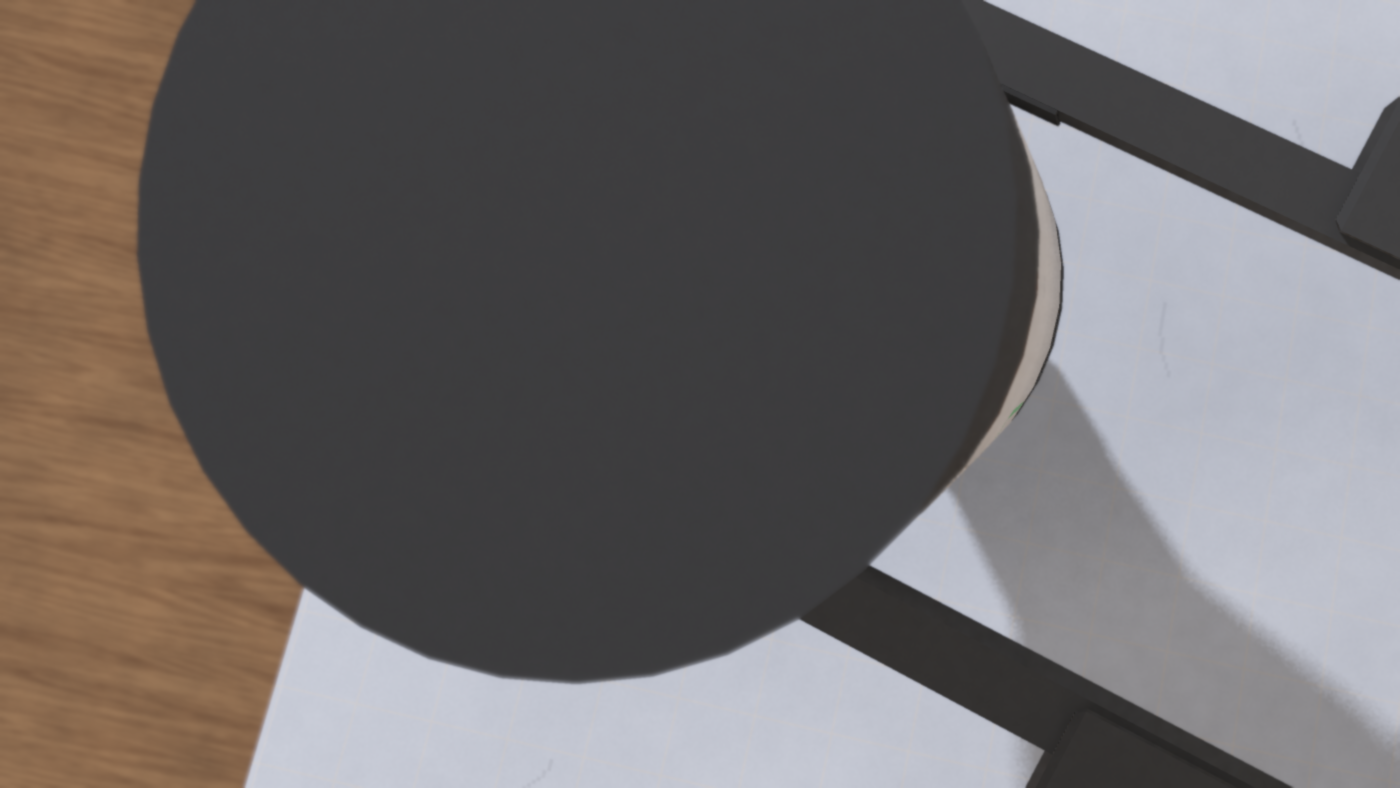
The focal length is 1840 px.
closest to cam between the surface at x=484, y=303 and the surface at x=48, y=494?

the surface at x=484, y=303

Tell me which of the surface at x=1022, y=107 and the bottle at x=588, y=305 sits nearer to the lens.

the bottle at x=588, y=305

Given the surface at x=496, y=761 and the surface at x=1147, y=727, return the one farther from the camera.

the surface at x=496, y=761

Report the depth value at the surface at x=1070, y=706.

22.2 centimeters

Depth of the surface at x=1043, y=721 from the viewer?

22.3 centimeters

